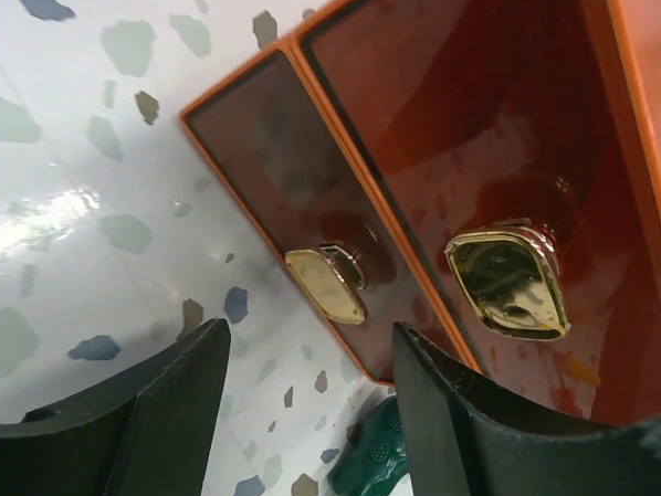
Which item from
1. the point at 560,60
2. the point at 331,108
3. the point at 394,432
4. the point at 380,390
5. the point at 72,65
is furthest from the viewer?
the point at 380,390

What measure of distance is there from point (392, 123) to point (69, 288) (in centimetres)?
11.9

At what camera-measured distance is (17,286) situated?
0.14 metres

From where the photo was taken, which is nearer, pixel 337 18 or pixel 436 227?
pixel 337 18

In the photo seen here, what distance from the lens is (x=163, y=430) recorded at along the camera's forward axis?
0.289ft

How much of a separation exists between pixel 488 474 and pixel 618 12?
8.1 centimetres

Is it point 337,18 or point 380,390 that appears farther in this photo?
point 380,390

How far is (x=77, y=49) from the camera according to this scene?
15.2 centimetres

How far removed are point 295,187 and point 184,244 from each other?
53 mm

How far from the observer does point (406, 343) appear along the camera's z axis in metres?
0.12

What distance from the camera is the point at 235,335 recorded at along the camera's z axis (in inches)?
7.33

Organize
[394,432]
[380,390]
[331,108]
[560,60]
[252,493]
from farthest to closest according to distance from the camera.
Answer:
[380,390]
[394,432]
[252,493]
[331,108]
[560,60]

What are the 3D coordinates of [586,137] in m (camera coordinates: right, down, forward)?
(0.056, -0.024, 0.094)

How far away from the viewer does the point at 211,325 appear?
132 mm

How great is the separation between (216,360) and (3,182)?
88mm

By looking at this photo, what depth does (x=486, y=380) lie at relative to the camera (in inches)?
3.61

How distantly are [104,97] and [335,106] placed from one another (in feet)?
0.30

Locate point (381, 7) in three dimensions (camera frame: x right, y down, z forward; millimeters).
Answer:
(12, -55, 99)

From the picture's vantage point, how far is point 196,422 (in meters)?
0.11

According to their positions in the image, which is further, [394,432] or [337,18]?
[394,432]

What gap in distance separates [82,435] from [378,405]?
188 millimetres

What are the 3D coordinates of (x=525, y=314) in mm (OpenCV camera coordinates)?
(53, 18, 117)

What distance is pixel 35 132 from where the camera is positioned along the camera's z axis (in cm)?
14.2
